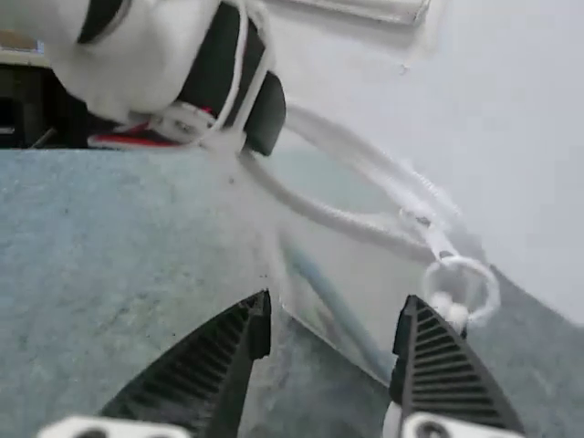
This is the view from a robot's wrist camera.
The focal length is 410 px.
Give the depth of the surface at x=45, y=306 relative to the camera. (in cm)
28.8 centimeters
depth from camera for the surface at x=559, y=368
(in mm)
353 millimeters
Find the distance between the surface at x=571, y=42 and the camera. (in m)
0.386 meters
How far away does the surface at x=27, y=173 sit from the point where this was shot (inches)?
16.6 inches
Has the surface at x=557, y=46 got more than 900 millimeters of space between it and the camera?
no
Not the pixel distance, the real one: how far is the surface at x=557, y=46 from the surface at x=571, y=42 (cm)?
1.3 centimeters
